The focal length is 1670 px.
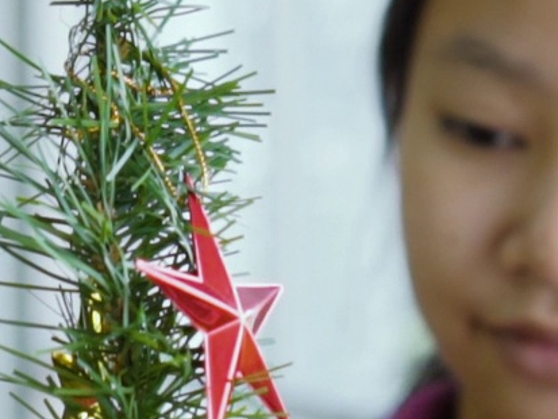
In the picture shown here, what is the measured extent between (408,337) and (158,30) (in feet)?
5.39

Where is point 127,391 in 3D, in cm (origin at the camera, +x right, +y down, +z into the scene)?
(-3, 4, 32)

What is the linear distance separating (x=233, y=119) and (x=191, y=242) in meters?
0.03

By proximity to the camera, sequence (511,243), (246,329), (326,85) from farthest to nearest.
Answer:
(326,85) → (511,243) → (246,329)

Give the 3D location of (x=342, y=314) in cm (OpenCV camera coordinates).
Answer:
(8, 14, 217)

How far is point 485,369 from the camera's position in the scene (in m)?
0.72

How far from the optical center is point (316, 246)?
2.22m

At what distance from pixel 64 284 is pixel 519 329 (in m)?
0.37

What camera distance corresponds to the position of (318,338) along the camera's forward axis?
7.35 ft

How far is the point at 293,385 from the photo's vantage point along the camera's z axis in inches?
92.2

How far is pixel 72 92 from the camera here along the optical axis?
0.34 m

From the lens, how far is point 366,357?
6.96ft

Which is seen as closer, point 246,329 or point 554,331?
point 246,329

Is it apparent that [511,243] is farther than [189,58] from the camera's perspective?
Yes

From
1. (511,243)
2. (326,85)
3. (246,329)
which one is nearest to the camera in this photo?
(246,329)

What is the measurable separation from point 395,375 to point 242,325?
1.49 m

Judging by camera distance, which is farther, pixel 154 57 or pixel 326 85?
pixel 326 85

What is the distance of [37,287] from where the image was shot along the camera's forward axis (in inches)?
13.0

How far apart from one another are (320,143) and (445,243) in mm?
1491

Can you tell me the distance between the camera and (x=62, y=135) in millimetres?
345

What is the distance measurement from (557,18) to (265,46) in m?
1.62

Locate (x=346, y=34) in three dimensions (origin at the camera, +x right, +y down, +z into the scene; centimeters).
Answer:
(9, -22, 214)

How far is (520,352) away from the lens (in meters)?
0.70
